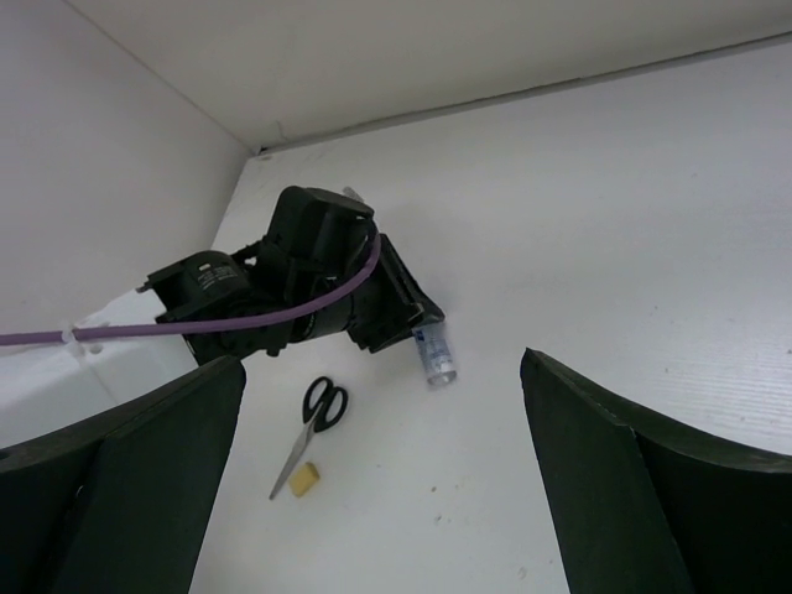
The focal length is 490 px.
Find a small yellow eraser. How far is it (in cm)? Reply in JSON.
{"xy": [303, 479], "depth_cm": 54.9}
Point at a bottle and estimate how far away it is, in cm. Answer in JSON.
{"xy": [430, 337], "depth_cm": 52.7}
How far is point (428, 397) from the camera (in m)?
0.52
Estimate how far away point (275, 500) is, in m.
0.57
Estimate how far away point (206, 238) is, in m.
0.90
